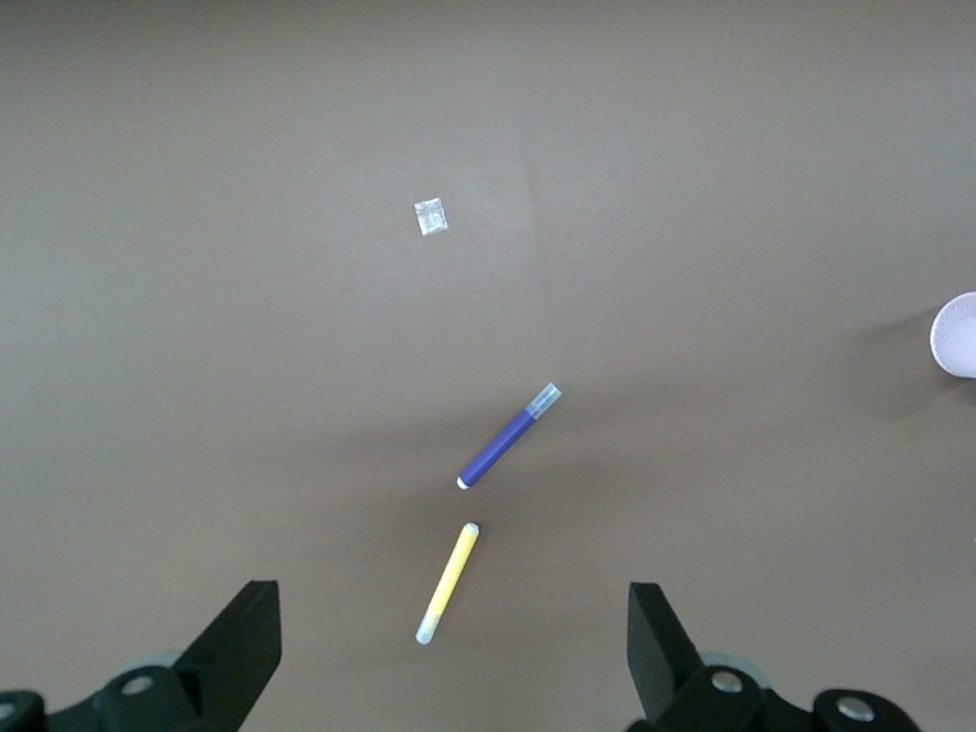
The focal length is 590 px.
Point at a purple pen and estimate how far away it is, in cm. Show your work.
Position in the image: (479, 465)
Endpoints: (459, 486), (556, 389)
Span in the image = √((556 − 459)² + (486 − 389)²) = 137 px
Actual span ≈ 13.1 cm
Depth = focal length × actual span ÷ span in the image = 590 × 13.1 ÷ 137 = 56.4 cm
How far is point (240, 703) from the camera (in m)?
0.126
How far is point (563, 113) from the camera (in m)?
0.529
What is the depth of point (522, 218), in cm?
54.2
